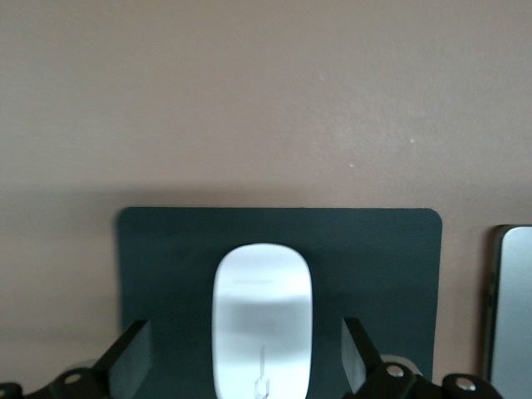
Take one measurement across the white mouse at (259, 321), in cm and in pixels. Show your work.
Real size ≈ 6.1 cm
Edge pixels: (212, 321), (312, 321)
Size in the image = 312 - 212 = 100 px
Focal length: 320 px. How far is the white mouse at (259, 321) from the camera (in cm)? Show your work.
Distance from the camera = focal length · real size / size in the image = 320 · 6.1 / 100 = 19.5 cm
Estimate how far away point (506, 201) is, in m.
0.204
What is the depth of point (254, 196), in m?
0.203
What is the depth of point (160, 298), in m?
0.211
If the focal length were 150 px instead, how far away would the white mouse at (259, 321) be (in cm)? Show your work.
Distance from the camera = focal length · real size / size in the image = 150 · 6.1 / 100 = 9.2 cm
